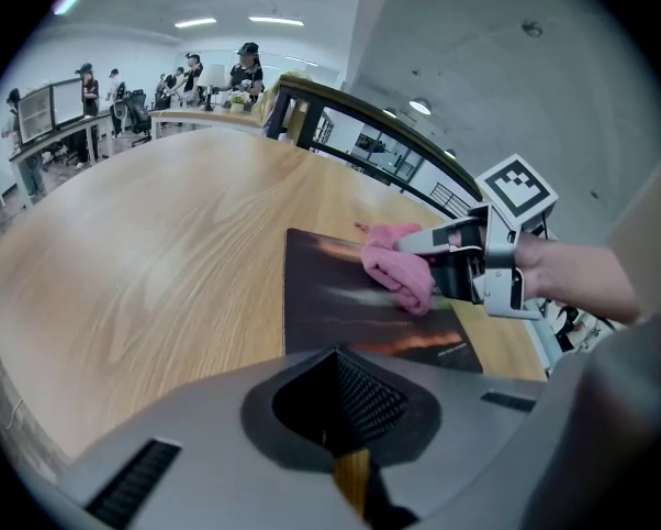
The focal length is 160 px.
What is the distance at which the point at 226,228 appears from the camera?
0.483 ft

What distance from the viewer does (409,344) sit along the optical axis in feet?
0.444

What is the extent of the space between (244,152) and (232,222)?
0.967 ft

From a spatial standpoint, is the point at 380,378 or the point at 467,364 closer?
the point at 380,378

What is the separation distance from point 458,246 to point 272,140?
0.678m

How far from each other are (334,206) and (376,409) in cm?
27.4

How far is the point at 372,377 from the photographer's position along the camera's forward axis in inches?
2.71

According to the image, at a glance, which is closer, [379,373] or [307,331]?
[379,373]

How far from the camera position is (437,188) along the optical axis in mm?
5754

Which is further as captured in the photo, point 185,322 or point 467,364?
point 467,364

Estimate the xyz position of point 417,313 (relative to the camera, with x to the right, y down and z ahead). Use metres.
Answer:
(0.094, 0.053, 0.162)

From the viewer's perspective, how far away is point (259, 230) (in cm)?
16.4

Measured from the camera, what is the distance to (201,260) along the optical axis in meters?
0.114

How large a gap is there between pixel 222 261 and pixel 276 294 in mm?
53

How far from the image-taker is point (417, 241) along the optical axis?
0.606 feet

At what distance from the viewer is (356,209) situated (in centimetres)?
30.4

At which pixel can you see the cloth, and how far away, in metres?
[399, 269], 0.159 metres

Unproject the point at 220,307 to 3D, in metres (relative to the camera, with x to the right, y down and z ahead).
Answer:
(-0.074, 0.029, 0.098)
